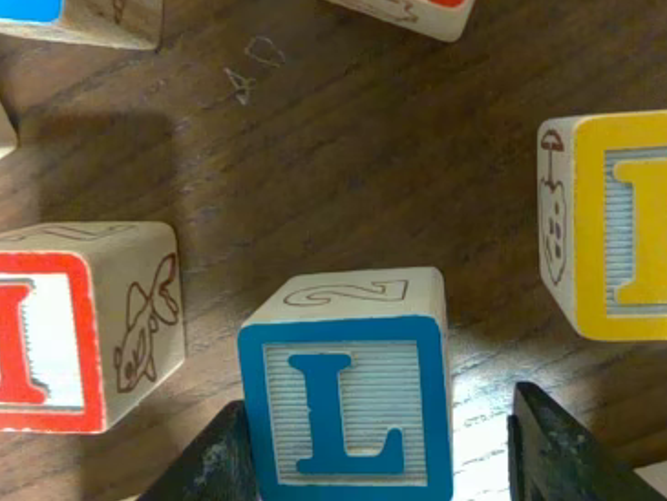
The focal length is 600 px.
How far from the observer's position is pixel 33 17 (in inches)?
3.34

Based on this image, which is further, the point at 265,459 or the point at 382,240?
the point at 382,240

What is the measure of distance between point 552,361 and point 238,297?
0.062 meters

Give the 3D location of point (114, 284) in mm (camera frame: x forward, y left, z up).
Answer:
(97, 35, -5)

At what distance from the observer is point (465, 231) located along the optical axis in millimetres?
109

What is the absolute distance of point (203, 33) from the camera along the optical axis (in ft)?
0.365

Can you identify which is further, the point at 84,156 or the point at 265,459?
the point at 84,156

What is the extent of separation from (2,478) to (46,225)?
6.3 centimetres

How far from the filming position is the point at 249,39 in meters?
0.110

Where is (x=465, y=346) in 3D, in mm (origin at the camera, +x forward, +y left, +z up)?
(114, -25, -18)

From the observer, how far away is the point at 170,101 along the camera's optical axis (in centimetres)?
11.5

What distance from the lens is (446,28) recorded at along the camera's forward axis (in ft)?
0.293

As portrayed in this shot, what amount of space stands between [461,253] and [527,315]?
1.7 cm

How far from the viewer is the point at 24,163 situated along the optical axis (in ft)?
0.404

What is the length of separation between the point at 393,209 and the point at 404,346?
0.035 meters

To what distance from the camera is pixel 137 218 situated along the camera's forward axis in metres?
0.121

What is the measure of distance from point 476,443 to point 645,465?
32 millimetres

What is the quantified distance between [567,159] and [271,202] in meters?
0.057

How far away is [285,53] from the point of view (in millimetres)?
109

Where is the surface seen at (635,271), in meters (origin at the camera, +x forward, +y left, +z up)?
(0.075, -0.039, -0.003)
